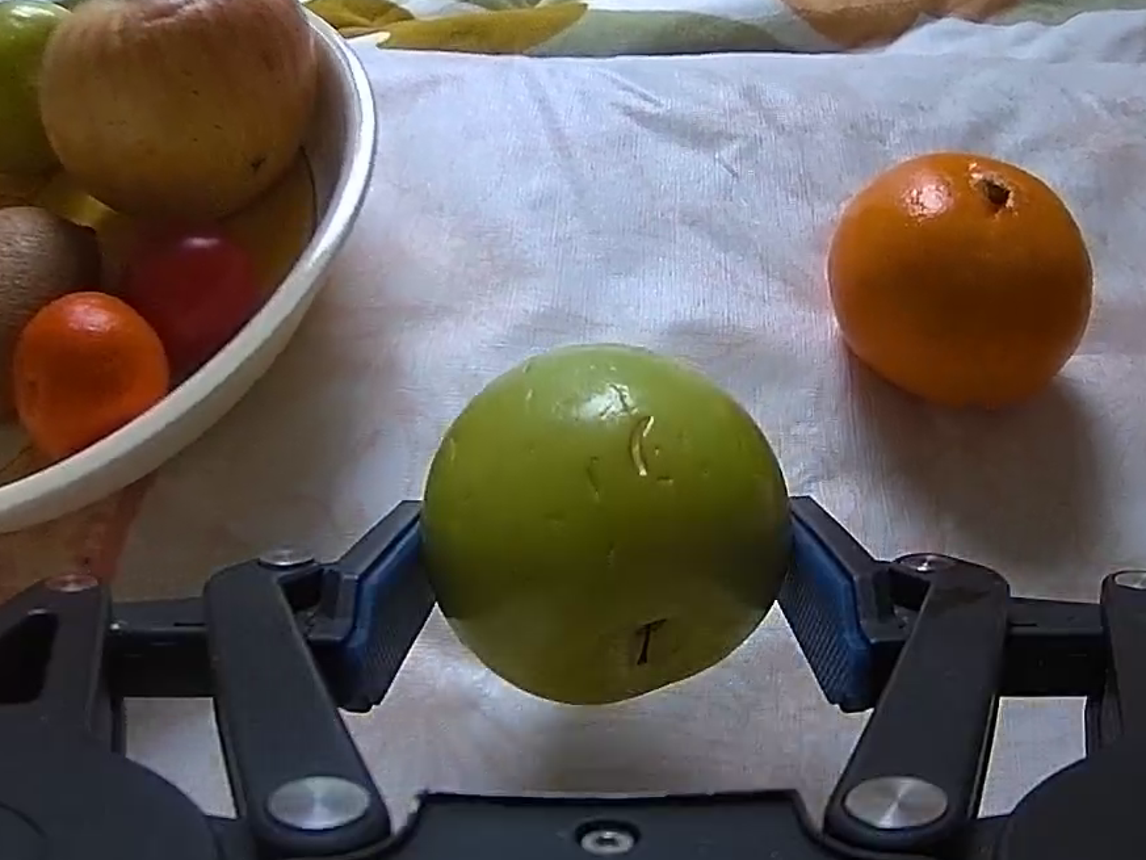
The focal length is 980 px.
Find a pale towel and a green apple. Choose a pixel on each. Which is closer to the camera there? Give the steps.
Pale towel: pixel (628, 202), depth ≈ 25.7 cm
Green apple: pixel (605, 523), depth ≈ 11.3 cm
Comparison: 11.3 < 25.7
Closer: green apple
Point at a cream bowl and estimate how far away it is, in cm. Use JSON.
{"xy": [53, 495], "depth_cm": 15.8}
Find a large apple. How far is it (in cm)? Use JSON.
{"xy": [176, 88], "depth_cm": 20.3}
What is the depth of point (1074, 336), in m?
0.20
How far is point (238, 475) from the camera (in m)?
0.20
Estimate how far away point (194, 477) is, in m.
0.20
